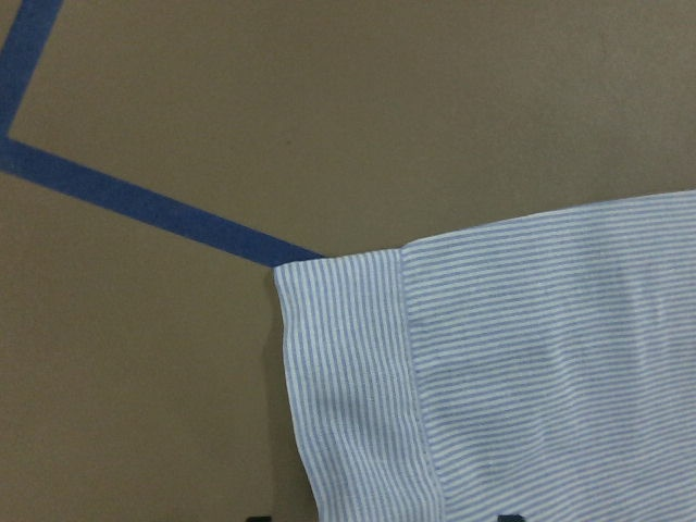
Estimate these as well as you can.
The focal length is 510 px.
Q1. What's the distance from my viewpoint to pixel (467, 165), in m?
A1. 0.181 m

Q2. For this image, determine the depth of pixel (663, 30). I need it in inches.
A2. 8.0 in

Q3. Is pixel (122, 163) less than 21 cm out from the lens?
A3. yes

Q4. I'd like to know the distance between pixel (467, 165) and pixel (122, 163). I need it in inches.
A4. 4.5 in

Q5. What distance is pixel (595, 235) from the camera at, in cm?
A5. 19.4 cm

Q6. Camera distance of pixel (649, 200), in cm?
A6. 20.1 cm

